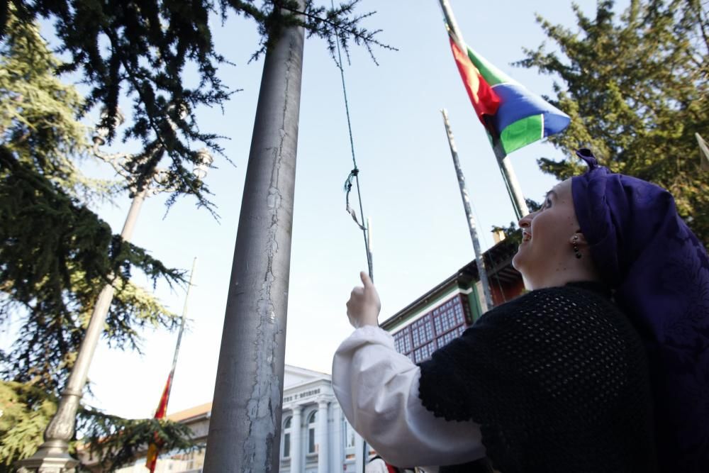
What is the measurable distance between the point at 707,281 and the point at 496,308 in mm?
597

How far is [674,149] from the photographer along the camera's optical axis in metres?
9.45

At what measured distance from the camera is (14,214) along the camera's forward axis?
15.2ft

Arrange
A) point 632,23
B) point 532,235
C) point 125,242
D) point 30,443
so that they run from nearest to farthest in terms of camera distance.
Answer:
1. point 532,235
2. point 125,242
3. point 30,443
4. point 632,23

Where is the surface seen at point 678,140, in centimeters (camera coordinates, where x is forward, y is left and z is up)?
(952, -783, 232)

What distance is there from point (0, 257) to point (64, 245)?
0.98m

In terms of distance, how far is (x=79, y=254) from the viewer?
525 cm

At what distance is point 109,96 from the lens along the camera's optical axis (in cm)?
329

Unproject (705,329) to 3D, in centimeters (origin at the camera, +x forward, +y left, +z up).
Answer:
(104, -92, -24)

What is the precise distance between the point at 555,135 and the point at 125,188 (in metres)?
11.6

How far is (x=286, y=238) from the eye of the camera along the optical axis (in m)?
1.61

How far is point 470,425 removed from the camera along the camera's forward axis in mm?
958

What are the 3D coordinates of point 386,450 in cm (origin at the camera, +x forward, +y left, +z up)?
(96, -8, -52)

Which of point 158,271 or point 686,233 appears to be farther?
point 158,271

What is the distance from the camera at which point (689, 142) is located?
9359mm

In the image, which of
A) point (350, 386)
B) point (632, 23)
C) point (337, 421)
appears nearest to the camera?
point (350, 386)

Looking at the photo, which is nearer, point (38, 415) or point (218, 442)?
point (218, 442)

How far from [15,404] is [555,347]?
10.7 meters

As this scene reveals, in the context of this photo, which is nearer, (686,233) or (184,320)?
(686,233)

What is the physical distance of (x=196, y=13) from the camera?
2867 millimetres

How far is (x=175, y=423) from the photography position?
1029 cm

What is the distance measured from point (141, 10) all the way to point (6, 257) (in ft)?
14.0

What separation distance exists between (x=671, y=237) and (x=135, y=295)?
41.3ft
